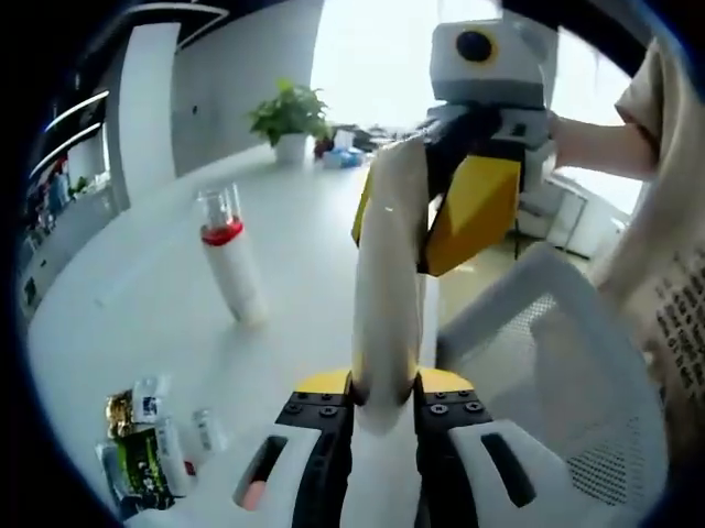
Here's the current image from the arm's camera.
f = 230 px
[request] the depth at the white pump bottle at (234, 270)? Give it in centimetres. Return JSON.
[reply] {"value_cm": 18.9}
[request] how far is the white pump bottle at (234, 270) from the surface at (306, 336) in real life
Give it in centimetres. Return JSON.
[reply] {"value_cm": 10.9}
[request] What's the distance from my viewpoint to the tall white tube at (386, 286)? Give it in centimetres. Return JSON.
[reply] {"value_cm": 7.3}
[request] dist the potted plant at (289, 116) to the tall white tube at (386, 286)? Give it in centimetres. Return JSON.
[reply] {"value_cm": 93.2}
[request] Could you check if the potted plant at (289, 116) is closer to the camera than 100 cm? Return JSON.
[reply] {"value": true}
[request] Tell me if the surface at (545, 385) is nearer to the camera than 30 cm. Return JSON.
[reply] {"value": true}
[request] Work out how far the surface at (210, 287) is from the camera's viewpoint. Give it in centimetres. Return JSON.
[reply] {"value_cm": 28.4}
